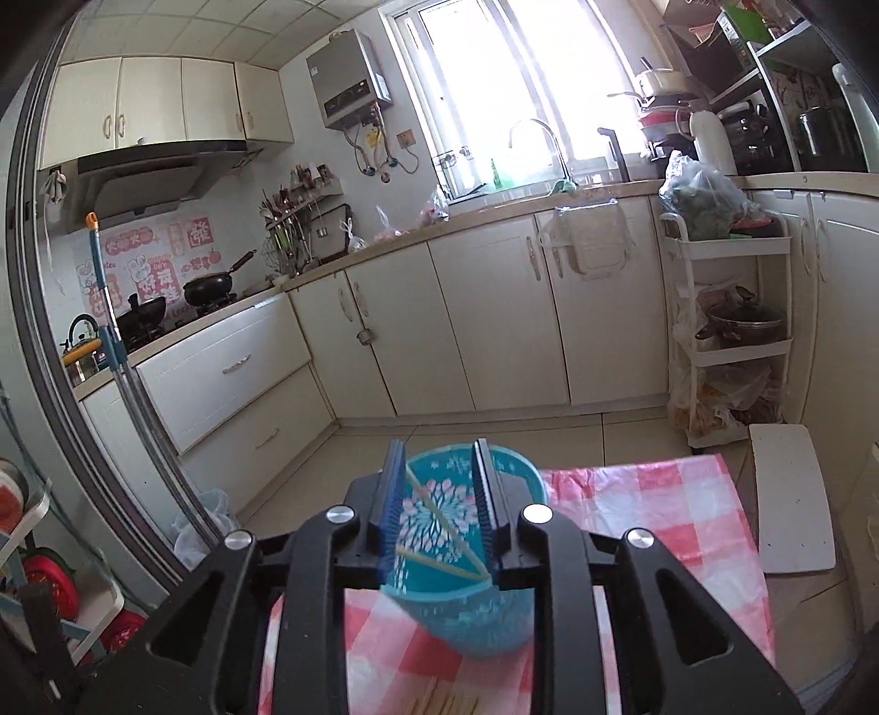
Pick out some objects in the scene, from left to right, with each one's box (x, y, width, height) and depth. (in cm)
- clear plastic bag: [170, 489, 70, 81]; 62.3 cm
- black frying pan: [183, 250, 74, 57]; 124.1 cm
- clear plastic bag: [340, 218, 28, 36]; 134.2 cm
- blue plastic basket: [382, 444, 165, 213]; 16.0 cm
- clear plastic bag: [419, 185, 30, 43]; 133.5 cm

